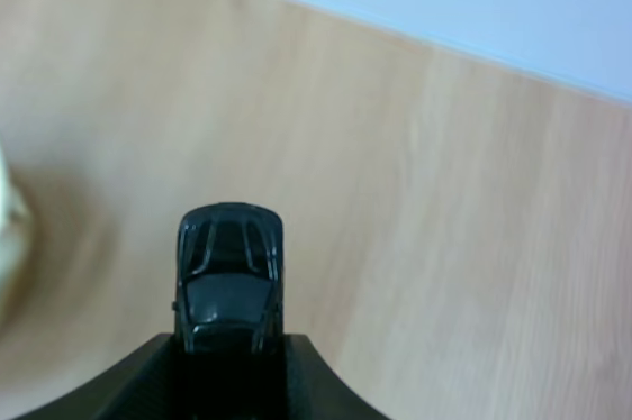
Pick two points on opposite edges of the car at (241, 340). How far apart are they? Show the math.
Real span ≈ 2.6 cm
Edge pixels: (176, 341), (281, 340)
Span in the image = sqrt((281 - 176)^2 + (341 - 340)^2) = 105 px
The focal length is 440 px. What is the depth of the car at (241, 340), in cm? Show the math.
Depth = focal length * real span / span in the image = 440 * 2.6 / 105 = 10.9 cm
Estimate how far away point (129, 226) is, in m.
0.249
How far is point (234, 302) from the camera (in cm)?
10.4
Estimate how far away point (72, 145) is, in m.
0.261
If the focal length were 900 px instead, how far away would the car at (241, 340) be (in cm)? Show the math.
Depth = focal length * real span / span in the image = 900 * 2.6 / 105 = 22.3 cm
